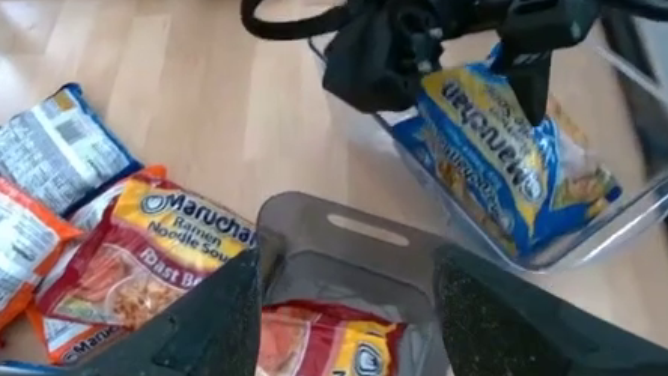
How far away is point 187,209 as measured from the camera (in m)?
0.343

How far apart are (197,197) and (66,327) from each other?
12.1cm

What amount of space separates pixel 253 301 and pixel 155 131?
397 millimetres

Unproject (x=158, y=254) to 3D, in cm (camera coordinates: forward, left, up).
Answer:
(32.3, 11.9, -4.5)

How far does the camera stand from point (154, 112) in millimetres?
463

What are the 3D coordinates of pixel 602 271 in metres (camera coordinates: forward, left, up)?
(0.376, -0.198, -0.062)

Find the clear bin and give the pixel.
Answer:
(652, 184)

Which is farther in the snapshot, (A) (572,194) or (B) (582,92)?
(B) (582,92)

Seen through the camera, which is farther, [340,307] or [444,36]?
[340,307]

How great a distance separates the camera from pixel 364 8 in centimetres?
27.3

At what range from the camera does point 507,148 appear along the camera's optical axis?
345 mm

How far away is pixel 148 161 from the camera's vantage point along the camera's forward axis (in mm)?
437

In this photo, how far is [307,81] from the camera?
0.471 meters

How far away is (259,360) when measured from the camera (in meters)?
0.287

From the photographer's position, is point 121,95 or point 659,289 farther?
point 121,95

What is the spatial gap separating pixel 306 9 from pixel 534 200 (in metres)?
0.307

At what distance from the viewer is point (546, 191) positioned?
1.133 feet

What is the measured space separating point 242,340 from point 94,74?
48.5 centimetres
